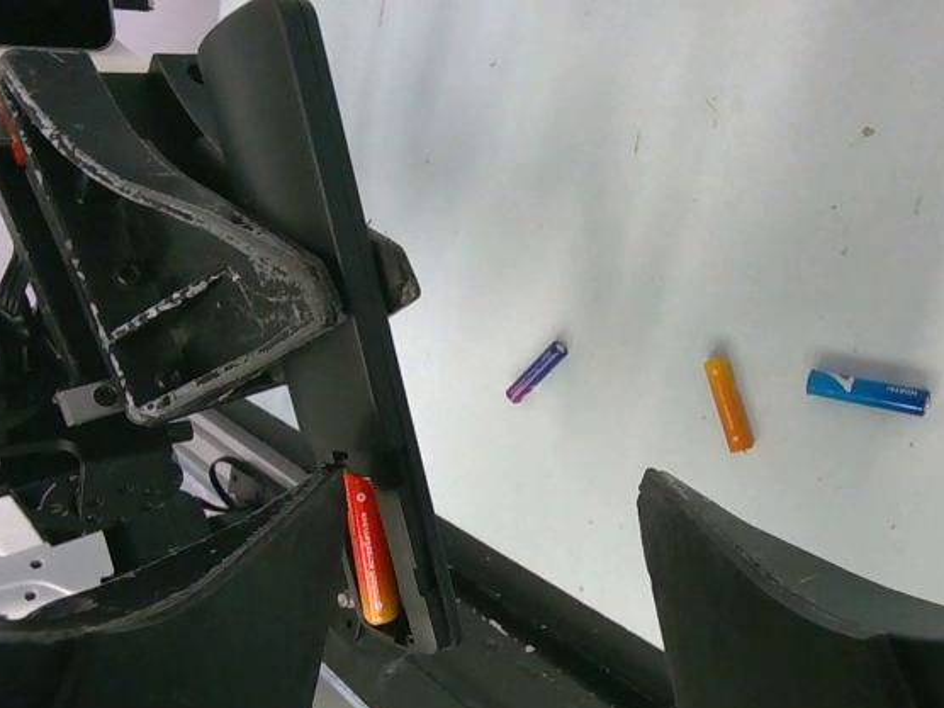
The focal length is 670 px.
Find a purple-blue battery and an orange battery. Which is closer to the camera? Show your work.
Purple-blue battery: at (550, 357), depth ≈ 35.7 cm
Orange battery: at (720, 374), depth ≈ 29.7 cm
Compare the depths: 29.7 < 35.7
Closer: orange battery
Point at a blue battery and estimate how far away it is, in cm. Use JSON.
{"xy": [831, 386], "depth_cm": 26.5}
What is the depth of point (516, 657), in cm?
38.7
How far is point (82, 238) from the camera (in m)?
0.172
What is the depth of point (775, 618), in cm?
7.8
